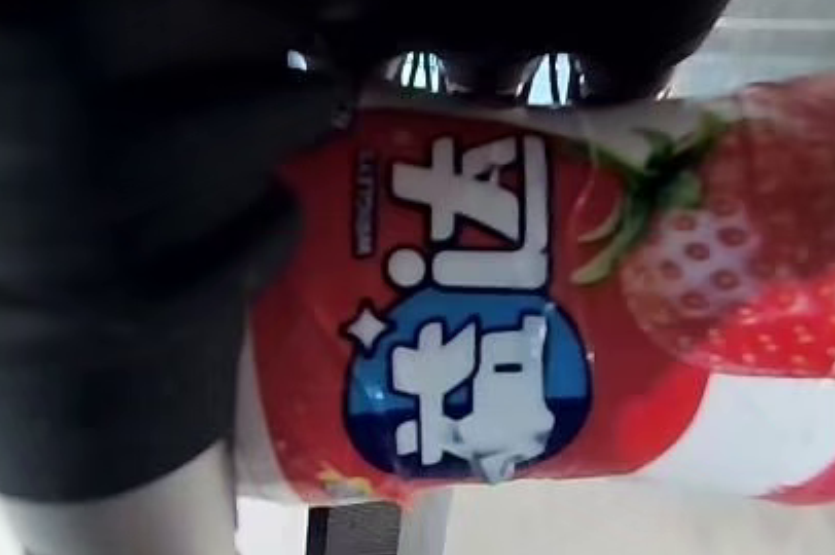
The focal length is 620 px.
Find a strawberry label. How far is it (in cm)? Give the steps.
Location: (630, 288)
Edge pixels: (605, 475), (606, 113)
Size in pixels = sqrt((606 - 605)**2 + (475 - 113)**2) = 362 px
Physical size ~ 4.9 cm
Distance from the camera = focal length * physical size / size in pixels = 620 * 4.9 / 362 = 8.4 cm
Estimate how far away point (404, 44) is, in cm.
8.5
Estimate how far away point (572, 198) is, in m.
0.079
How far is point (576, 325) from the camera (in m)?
0.079
